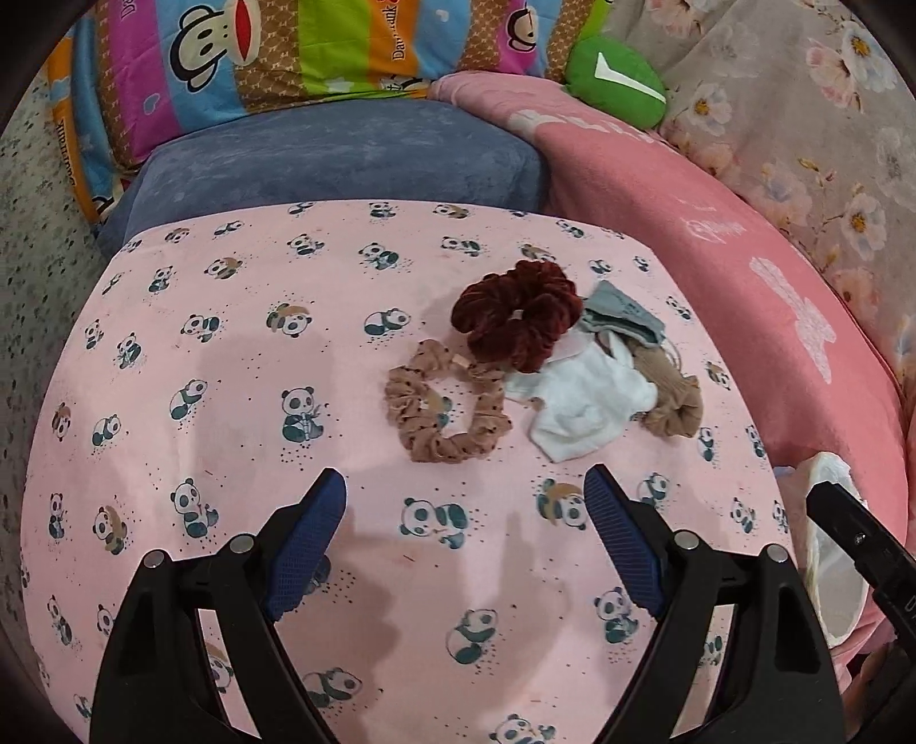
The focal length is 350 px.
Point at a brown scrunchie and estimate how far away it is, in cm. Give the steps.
Location: (536, 288)
Edges: (491, 273), (549, 356)
Size in the image = √((549 - 491)² + (356 - 273)²) = 101 px
True size ≈ 6.4 cm
Depth = focal length · true size / size in the image = 350 · 6.4 / 101 = 22.2 cm
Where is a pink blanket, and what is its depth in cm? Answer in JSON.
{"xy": [730, 280], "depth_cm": 35.2}
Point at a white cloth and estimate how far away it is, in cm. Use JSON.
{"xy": [589, 394], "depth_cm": 21.8}
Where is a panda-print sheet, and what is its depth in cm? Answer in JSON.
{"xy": [224, 365], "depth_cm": 19.2}
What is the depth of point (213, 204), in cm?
30.1
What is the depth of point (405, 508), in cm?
17.1
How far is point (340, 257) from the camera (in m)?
0.264
